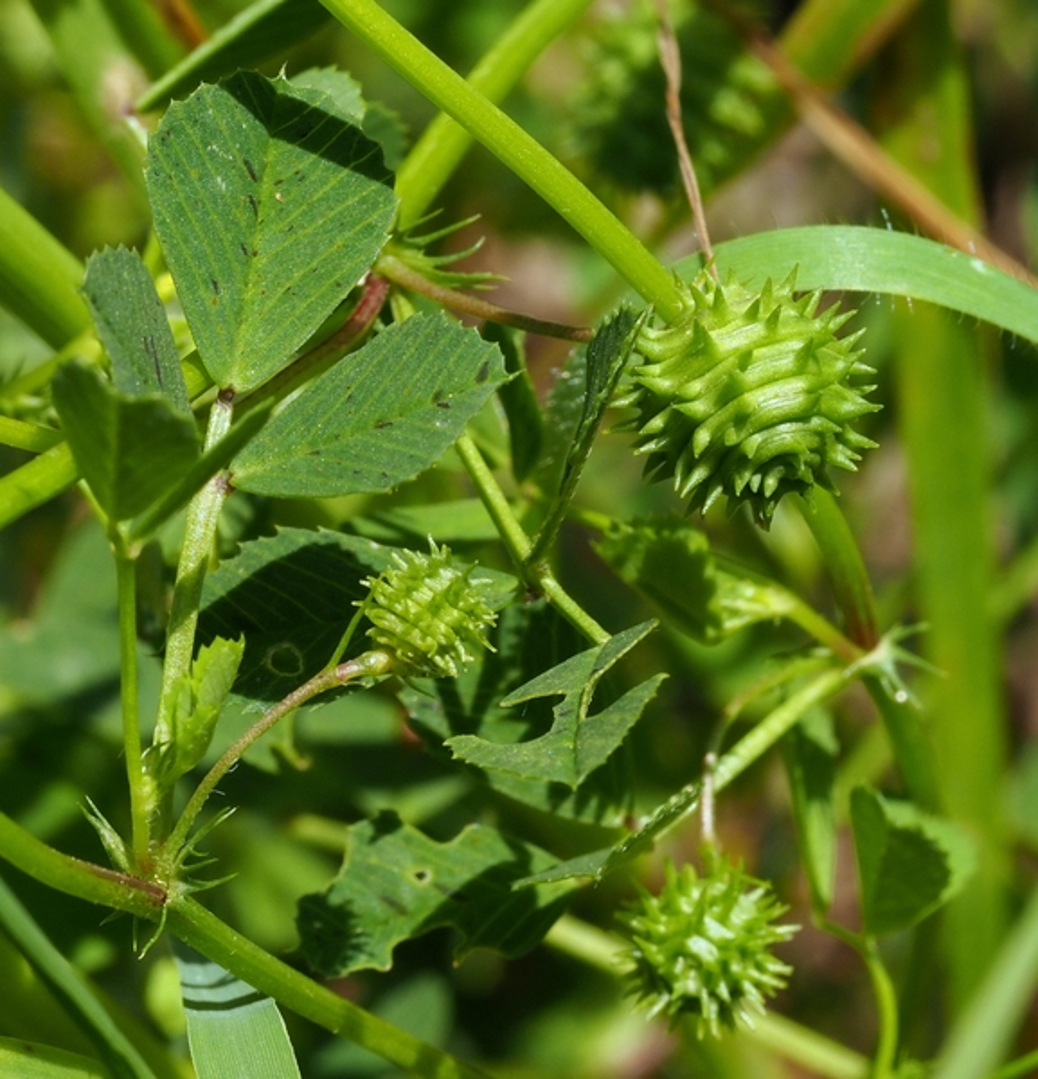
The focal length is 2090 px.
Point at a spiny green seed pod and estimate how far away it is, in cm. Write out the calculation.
Position in the image: (747, 396)
Endpoints: (614, 428), (873, 373)
Span in pixels = √((873 - 614)² + (428 - 373)²) = 265 px
Physical span ≈ 1.2 cm
Depth = focal length · physical span / span in pixels = 2090 · 1.2 / 265 = 9.5 cm
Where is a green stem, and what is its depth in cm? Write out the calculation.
Position in the image: (193, 574)
Endpoints: (161, 743), (225, 398)
Span in pixels = √((225 - 161)² + (743 - 398)²) = 351 px
Physical span ≈ 1.5 cm
Depth = focal length · physical span / span in pixels = 2090 · 1.5 / 351 = 8.9 cm
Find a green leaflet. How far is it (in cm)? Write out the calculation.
Position in the image: (263, 218)
Endpoints: (252, 387), (270, 81)
Span in pixels = √((270 - 252)² + (387 - 81)²) = 307 px
Physical span ≈ 1.4 cm
Depth = focal length · physical span / span in pixels = 2090 · 1.4 / 307 = 9.5 cm
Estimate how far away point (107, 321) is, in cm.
8.8
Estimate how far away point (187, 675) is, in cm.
9.0
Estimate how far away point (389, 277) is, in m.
0.107
